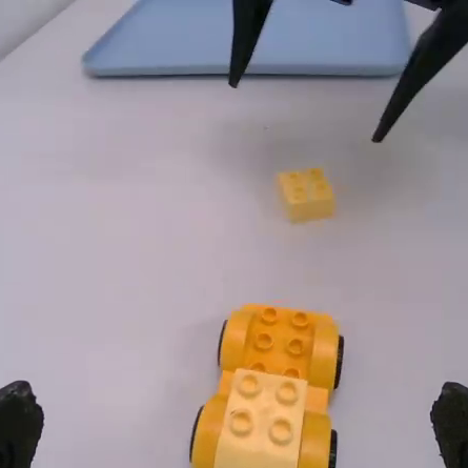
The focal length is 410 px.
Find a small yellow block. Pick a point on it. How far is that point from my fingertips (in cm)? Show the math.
Where the fingertips would meet: pixel (234, 405), depth ≈ 9.5 cm
Small yellow block: pixel (305, 191), depth ≈ 28.4 cm
Ahead = object depth − fingertip depth = 28.4 − 9.5 = 18.9 cm
Right of the fingertips ≈ 5.0 cm
Down from the fingertips ≈ -7.9 cm
Straight-line distance = √(ahead² + right² + down²) = √(18.9² + 5.0² + (-7.9)²) = 21.1 cm
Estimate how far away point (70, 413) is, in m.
0.213
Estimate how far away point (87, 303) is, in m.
0.260
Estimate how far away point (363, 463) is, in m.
0.186
